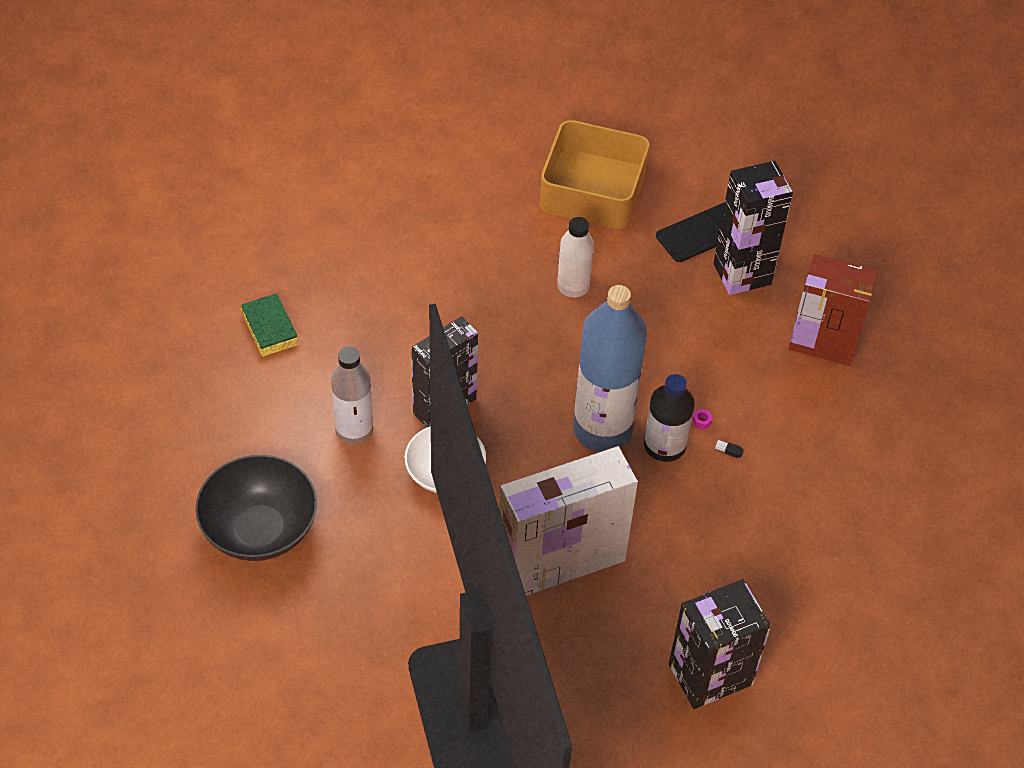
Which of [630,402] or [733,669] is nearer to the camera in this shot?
[733,669]

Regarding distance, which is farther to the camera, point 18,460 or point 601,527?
point 18,460

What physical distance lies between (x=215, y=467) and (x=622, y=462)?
61.3 cm

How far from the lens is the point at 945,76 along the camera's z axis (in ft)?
10.08

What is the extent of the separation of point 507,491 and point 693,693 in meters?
0.36

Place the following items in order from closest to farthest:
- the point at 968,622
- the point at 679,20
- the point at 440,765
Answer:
1. the point at 440,765
2. the point at 968,622
3. the point at 679,20

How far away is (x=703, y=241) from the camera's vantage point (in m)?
2.82

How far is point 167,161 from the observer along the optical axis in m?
2.90

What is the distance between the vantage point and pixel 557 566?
2406 mm

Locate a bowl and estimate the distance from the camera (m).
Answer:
(256,507), 2.504 m

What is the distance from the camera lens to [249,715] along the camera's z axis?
231.9 centimetres

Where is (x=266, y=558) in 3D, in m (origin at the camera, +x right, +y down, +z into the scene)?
(-0.334, 0.237, 2.408)

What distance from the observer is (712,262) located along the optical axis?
2805 millimetres

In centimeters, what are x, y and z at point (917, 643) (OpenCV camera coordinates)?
(55.2, 35.3, 241.2)

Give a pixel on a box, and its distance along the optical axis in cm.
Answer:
[569, 519], 231.7 cm

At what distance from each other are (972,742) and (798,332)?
0.67 m

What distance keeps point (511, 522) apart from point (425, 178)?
0.80 meters

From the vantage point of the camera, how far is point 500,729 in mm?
2307

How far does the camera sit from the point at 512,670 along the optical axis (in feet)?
6.57
